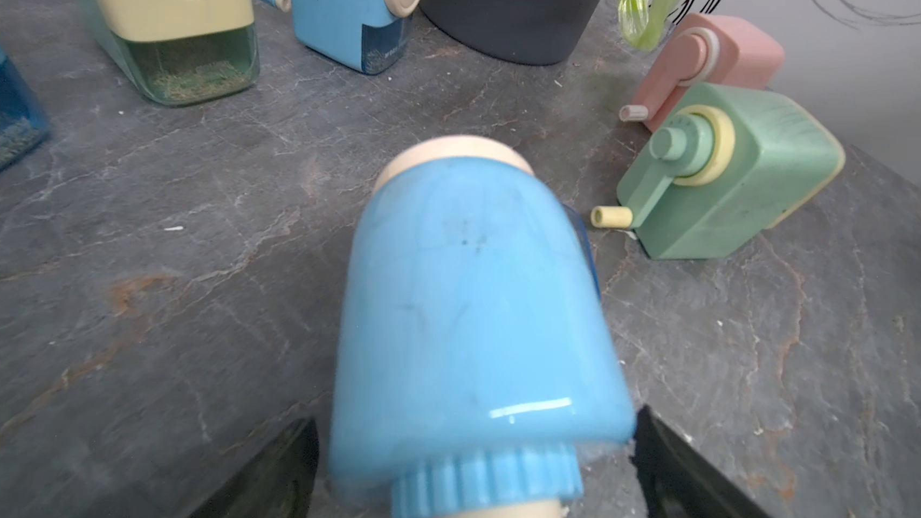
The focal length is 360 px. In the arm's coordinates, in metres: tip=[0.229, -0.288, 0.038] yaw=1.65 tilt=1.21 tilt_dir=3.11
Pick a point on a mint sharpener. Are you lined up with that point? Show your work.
Mint sharpener: at (742, 171)
Going straight down, the gripper lands at: (472, 433)
Gap right in the image ~ 0.110 m
Gap up in the image ~ 0.095 m
Image right, in the arm's axes = (cos(yaw), sin(yaw)) = (cos(1.65), sin(1.65)) = (-0.079, 0.997)
Image up, in the arm's axes = (-sin(yaw), cos(yaw)) = (-0.997, -0.079)
Move = gap right * image right + gap up * image up = 0.110 * (-0.079, 0.997) + 0.095 * (-0.997, -0.079) = (-0.103, 0.102) m
Goal = tip + move = (0.229, -0.288) + (-0.103, 0.102) = (0.126, -0.186) m
Distance to move = sqrt((-0.103)**2 + 0.102**2) = 0.145 m
Lined up (within 0.02 m)? 0.145 >= 0.02, so no
